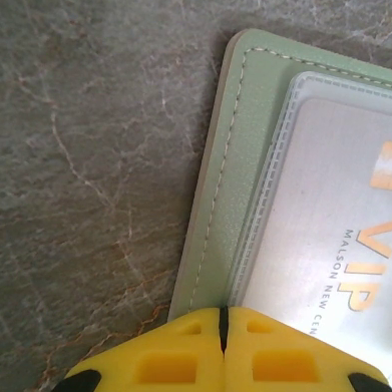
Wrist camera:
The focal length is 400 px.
Looking down the gripper's axis, how far ahead of the tips is the card holder at (238, 142)? Measure in inches.
About 0.2 inches.
Where does the VIP card at (353, 231) sit laterally compared with the fingertips? Measure in inches.
Approximately 1.2 inches right.
How far is the VIP card at (353, 231) from me, looking through this camera? Measure in inches.
Approximately 3.7 inches.
